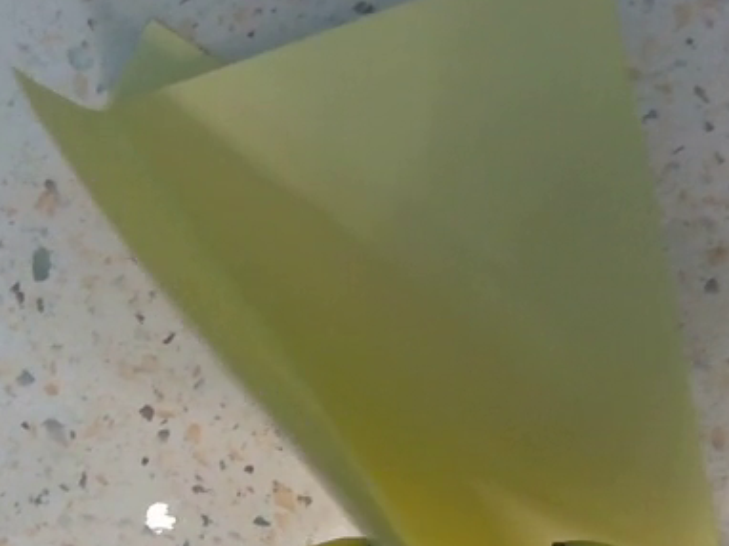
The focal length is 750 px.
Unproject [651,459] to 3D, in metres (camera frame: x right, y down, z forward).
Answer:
(0.044, 0.029, 0.109)

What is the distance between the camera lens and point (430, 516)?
0.389ft

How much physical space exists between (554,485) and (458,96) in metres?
0.061

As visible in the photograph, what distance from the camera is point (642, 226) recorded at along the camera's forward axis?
105 mm

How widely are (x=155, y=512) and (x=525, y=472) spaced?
64 millimetres

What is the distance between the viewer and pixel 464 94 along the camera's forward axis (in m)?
0.108

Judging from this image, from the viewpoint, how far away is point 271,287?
0.390 ft

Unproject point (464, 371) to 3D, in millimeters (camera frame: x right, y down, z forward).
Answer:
(16, 15, 113)

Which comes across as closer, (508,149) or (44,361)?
(508,149)

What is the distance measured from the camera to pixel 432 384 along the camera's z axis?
115mm

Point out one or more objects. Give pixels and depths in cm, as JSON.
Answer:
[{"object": "paper plane", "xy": [441, 285], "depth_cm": 11.2}]

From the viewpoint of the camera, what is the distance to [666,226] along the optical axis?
10.6 centimetres

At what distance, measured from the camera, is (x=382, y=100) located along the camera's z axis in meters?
0.111

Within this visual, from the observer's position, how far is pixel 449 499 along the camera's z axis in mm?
117

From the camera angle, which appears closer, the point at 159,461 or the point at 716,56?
the point at 716,56

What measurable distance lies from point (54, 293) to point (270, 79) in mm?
51

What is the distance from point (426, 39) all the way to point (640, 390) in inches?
2.41
